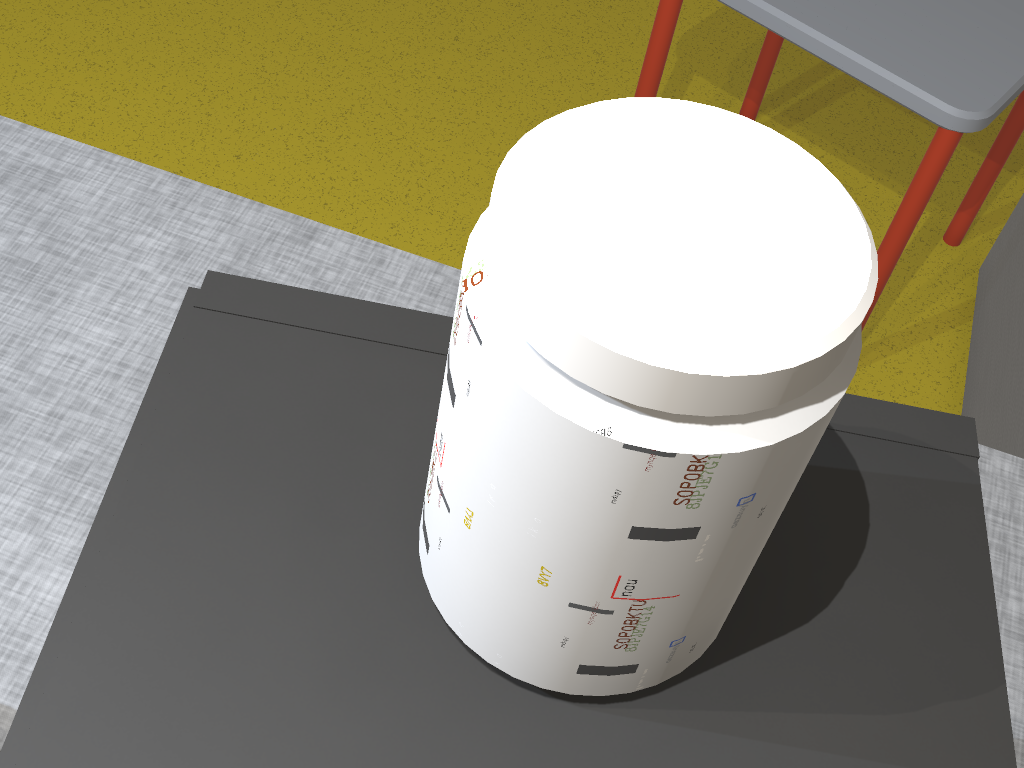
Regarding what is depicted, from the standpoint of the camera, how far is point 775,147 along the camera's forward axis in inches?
10.39

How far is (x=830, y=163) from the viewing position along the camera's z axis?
6.934ft

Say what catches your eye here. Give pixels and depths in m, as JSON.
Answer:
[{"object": "jar", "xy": [635, 386], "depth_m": 0.230}]

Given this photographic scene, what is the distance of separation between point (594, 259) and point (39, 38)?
2005mm

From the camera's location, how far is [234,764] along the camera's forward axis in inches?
11.49

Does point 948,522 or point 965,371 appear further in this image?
point 965,371

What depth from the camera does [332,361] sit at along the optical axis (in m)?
0.369

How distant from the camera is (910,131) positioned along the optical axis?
2198 mm

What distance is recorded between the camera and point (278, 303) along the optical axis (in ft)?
1.243

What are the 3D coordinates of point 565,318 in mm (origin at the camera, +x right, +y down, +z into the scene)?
(9, -11, 228)

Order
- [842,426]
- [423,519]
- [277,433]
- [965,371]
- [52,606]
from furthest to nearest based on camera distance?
1. [965,371]
2. [52,606]
3. [842,426]
4. [277,433]
5. [423,519]

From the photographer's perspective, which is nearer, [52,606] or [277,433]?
[277,433]

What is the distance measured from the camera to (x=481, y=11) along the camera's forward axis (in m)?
2.240

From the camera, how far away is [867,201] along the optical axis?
206.7 centimetres

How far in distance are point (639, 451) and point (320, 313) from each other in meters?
0.164

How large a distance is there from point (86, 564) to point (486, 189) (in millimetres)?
1675

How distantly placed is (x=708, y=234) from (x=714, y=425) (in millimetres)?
36

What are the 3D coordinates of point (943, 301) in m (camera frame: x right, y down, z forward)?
(0.629, -0.120, 1.946)
